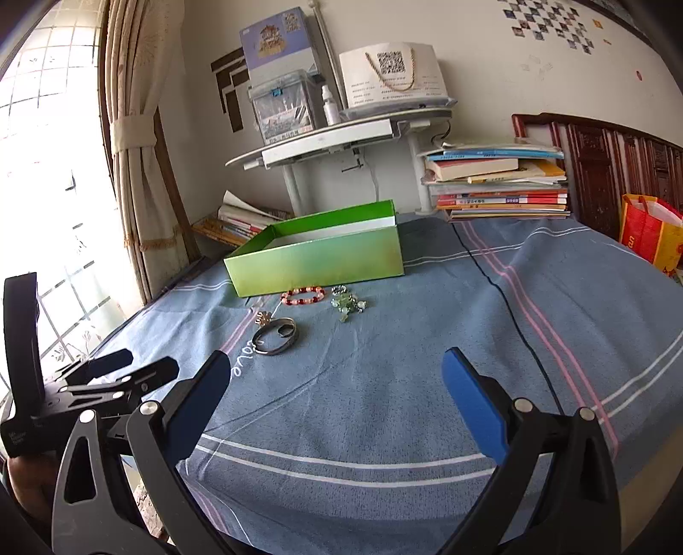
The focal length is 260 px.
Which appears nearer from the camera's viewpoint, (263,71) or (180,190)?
(263,71)

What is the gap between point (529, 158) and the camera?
0.369 meters

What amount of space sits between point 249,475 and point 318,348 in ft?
0.485

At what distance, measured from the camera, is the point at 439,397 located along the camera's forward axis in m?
0.171

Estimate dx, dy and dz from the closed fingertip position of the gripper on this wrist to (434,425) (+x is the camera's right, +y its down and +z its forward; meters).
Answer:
(0.065, 0.064, 0.022)

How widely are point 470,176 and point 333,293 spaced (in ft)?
1.104

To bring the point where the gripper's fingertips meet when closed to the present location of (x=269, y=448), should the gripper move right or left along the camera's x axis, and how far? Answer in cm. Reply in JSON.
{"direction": "left", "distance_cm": 5.2}

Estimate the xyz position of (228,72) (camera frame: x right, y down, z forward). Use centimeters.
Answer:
(-35.5, -66.5, 60.3)

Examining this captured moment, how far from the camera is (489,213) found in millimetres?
457

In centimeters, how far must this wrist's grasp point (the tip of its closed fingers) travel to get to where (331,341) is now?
14.4

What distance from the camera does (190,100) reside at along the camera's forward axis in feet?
2.125

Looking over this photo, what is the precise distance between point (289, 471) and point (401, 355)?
0.451 feet

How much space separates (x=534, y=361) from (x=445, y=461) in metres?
0.113

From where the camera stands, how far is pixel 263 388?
8.78 inches

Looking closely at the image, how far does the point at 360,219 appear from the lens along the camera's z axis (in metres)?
0.533

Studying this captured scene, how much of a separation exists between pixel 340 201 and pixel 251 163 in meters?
0.323

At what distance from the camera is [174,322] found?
1.307 ft

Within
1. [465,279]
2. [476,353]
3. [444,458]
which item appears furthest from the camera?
[465,279]

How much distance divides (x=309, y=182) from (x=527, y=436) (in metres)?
0.772

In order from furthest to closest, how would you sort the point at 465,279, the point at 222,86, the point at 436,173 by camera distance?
the point at 222,86 → the point at 436,173 → the point at 465,279

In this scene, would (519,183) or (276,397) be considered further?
(519,183)

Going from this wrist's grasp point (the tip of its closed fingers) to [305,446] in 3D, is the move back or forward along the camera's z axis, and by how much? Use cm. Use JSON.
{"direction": "forward", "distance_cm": 3.0}

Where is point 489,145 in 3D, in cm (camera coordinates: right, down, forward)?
(28.6, -24.7, 38.7)

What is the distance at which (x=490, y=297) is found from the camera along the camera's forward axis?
0.252m

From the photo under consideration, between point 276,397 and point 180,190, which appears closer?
point 276,397

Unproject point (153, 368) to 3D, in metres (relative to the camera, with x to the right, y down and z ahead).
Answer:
(-0.127, 0.063, 0.141)

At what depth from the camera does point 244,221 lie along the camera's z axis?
651mm
